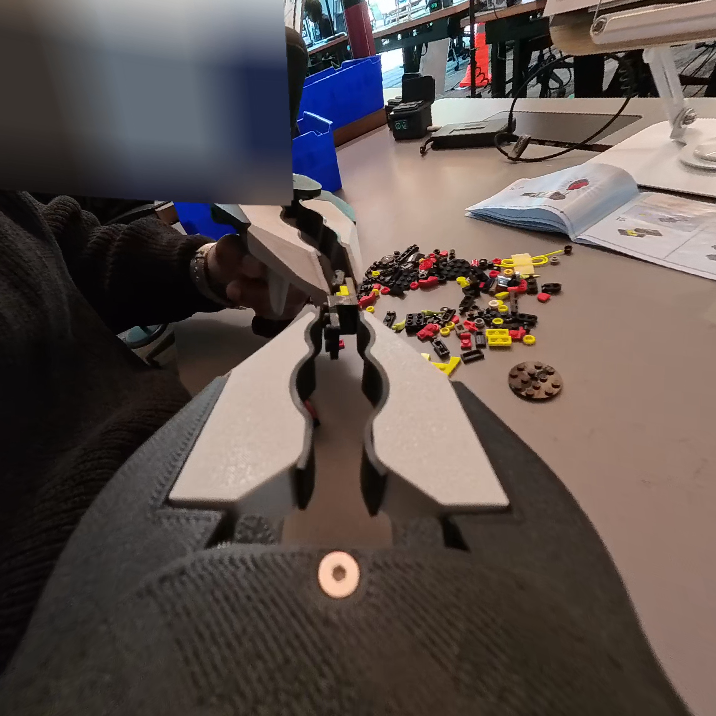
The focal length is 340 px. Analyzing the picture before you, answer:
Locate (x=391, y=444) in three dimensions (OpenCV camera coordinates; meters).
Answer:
(0.007, 0.019, 0.077)

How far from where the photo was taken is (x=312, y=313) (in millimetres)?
126

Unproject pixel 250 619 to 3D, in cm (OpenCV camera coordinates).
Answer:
(-1.5, 3.5, 4.6)

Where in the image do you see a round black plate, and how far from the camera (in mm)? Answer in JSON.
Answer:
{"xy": [534, 379], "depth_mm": 239}

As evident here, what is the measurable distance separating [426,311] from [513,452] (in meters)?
0.239

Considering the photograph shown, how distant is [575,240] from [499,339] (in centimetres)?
15.0

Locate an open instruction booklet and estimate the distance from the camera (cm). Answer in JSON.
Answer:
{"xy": [590, 211], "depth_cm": 33.4}

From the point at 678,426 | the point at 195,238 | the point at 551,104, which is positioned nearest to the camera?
the point at 678,426

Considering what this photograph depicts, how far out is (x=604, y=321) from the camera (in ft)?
0.855

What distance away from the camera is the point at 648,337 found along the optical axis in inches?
9.52

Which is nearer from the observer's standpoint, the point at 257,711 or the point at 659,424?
the point at 257,711

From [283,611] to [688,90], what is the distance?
2701 mm

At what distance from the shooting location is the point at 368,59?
0.739 meters

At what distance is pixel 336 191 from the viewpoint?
59.4 cm

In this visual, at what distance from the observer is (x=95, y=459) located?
184mm

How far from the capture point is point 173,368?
14.79 inches

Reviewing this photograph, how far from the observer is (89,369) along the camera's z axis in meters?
0.241

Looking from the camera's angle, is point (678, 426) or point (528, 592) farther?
point (678, 426)

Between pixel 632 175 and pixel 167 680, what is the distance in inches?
20.57
